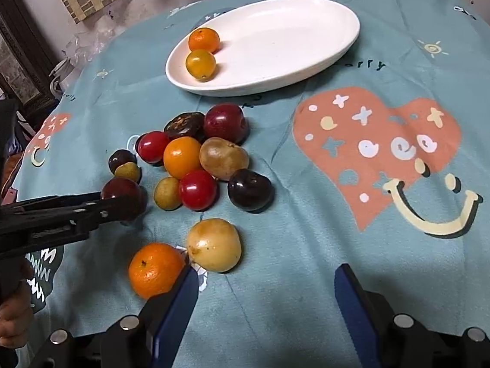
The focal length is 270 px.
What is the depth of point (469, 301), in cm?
12.3
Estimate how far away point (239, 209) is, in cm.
20.3
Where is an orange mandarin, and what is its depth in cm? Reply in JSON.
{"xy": [156, 269], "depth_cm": 16.6}
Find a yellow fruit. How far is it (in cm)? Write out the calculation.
Location: (214, 244)
Edges: (207, 218), (220, 272)
Size in the image = sqrt((220 - 207)^2 + (272 - 218)^2) = 56 px
True size ≈ 3.7 cm
Depth = focal length * true size / size in the image = 270 * 3.7 / 56 = 17.8 cm
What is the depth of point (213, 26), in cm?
35.1
